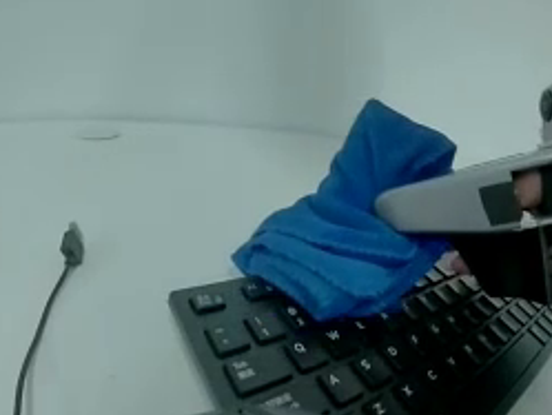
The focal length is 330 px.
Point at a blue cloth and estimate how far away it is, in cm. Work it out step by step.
Pixel: (326, 251)
Edges: (321, 185), (421, 272)
Apparent span = sqrt((421 - 321)**2 + (272 - 185)**2) = 133 px
Physical span ~ 7.5 cm
Depth = focal length * physical span / apparent span = 330 * 7.5 / 133 = 18.6 cm
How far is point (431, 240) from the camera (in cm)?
16.8
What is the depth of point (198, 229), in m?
0.253
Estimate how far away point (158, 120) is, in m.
0.517
